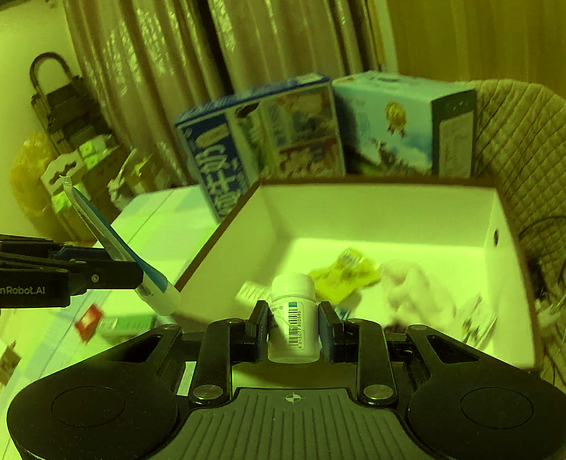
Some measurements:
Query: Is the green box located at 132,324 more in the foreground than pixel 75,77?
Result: Yes
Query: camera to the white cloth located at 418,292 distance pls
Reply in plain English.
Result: The image puts the white cloth located at 418,292 at a depth of 28.6cm.
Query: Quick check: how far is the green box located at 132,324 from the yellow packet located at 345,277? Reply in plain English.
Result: Taking depth into account, the green box located at 132,324 and the yellow packet located at 345,277 are 30.0cm apart.
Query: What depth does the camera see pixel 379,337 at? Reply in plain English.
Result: From where the picture was taken, pixel 379,337 is about 8.2cm away.
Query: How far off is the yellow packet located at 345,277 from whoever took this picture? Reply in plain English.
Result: In camera coordinates, the yellow packet located at 345,277 has a depth of 37.3cm.
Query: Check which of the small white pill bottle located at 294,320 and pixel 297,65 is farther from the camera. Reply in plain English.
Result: In terms of distance to the camera, between the small white pill bottle located at 294,320 and pixel 297,65 the larger belongs to pixel 297,65.
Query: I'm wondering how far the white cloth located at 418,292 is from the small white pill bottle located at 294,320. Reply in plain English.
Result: The straight-line distance between the small white pill bottle located at 294,320 and the white cloth located at 418,292 is 21.5cm.
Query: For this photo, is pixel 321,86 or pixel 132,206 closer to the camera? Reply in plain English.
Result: Comparing how far pixel 321,86 and pixel 132,206 are from the camera, the nearer is pixel 321,86.
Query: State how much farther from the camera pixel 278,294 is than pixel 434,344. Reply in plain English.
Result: Pixel 278,294 is more remote from the camera than pixel 434,344 by 6.0cm.
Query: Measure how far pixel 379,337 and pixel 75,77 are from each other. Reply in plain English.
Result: A straight line from pixel 379,337 to pixel 75,77 would be 243.3cm long.
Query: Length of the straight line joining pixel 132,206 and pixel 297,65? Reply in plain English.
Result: The 3D distance between pixel 132,206 and pixel 297,65 comes to 104.8cm.
